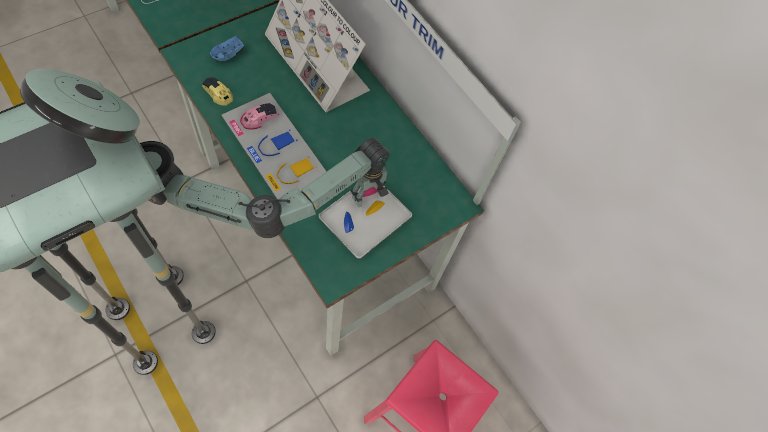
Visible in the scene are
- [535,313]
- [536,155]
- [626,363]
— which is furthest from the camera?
[535,313]

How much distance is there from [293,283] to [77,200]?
136.1 centimetres

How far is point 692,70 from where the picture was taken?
108.5 cm

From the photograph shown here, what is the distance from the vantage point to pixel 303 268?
72.31 inches

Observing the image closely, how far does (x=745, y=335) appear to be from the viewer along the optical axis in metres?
1.288

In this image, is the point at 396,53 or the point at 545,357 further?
the point at 545,357

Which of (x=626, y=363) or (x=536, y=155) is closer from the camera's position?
(x=536, y=155)

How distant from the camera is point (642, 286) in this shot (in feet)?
4.927

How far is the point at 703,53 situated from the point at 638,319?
78.3cm

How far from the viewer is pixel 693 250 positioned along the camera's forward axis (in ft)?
4.253

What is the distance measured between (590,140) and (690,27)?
392 mm

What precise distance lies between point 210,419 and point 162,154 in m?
1.212

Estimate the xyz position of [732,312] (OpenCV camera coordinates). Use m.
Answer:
(0.756, 0.209, 1.288)

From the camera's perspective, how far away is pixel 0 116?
145.2cm

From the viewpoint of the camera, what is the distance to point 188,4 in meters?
2.270

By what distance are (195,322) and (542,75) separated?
162.6 centimetres

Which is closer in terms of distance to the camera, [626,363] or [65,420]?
[626,363]

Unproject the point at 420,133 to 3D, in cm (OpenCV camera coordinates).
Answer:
(12.9, -29.3, 210.5)

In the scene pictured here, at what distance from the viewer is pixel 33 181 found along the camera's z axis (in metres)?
1.366

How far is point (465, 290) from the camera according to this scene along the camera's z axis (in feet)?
8.173

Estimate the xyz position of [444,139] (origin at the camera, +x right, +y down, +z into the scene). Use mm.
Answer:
(205, -259, 2010)

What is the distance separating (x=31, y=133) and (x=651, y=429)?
1.889m

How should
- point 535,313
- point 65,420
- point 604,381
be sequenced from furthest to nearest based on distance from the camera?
point 65,420
point 535,313
point 604,381
